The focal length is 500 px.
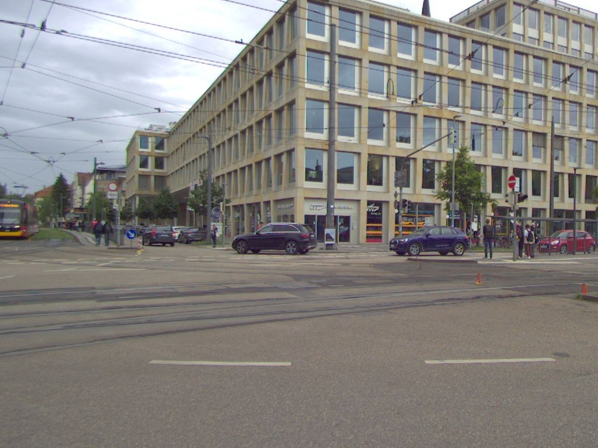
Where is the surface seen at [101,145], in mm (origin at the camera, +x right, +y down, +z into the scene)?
(-12103, -4705, 32697)

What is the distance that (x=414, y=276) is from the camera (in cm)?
1381

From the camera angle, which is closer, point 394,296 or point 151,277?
point 394,296

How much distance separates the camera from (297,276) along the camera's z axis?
13.8 metres

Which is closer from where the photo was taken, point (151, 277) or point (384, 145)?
point (151, 277)

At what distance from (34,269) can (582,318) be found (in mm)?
14070

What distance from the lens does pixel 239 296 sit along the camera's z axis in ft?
33.2

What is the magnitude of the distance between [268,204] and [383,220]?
11.0 meters

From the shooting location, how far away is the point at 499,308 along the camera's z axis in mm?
8415

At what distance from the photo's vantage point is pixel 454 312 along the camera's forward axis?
8.06 metres

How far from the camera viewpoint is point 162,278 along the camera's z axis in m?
13.1

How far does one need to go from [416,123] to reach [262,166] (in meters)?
14.4

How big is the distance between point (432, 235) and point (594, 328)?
19.2 meters

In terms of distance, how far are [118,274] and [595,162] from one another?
53.9 m

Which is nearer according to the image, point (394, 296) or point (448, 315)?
point (448, 315)

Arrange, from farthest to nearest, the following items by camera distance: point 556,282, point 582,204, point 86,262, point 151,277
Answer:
point 582,204, point 86,262, point 151,277, point 556,282

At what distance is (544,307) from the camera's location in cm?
843

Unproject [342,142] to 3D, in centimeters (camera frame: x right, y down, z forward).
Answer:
(352, -628, 4002)

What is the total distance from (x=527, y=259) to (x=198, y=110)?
60.6m

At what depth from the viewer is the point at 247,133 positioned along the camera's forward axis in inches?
2022

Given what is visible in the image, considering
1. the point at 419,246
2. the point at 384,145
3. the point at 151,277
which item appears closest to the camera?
the point at 151,277

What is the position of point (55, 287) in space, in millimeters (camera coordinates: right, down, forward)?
(-5291, 1338, 11697)

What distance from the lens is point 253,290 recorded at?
11.1m
